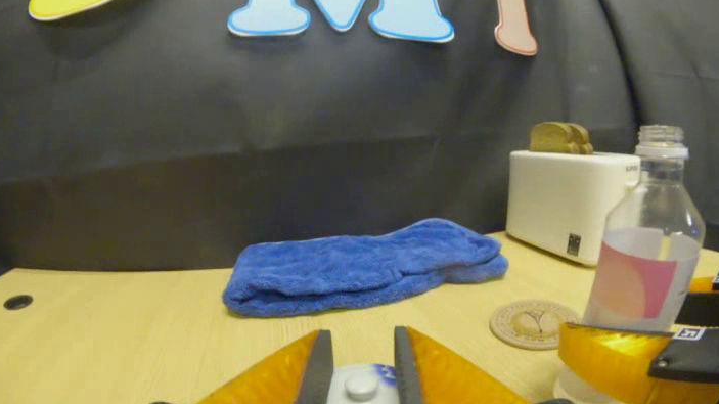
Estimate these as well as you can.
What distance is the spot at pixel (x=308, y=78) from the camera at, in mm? Around 454 millimetres.
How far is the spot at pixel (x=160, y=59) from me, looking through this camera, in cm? Approximately 38.0 centimetres.
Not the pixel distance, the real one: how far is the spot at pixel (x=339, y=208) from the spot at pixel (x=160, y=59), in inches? Estimated: 15.3 inches.
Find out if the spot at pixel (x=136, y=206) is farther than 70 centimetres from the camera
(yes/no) No.
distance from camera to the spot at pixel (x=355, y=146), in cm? It's 49.4 centimetres away.
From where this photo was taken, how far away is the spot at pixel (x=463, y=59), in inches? Estimated at 20.5 inches.
